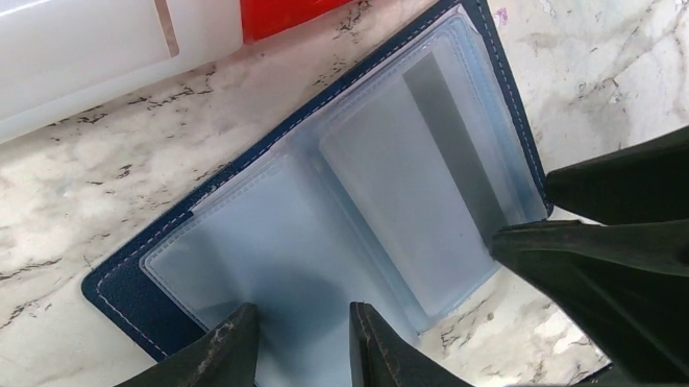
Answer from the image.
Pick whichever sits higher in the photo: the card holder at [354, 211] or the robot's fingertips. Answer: The card holder at [354, 211]
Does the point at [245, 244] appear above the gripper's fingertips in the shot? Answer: Yes
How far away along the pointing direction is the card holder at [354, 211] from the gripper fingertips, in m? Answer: 0.030 m
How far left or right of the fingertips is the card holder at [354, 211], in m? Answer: Right 0.017 m
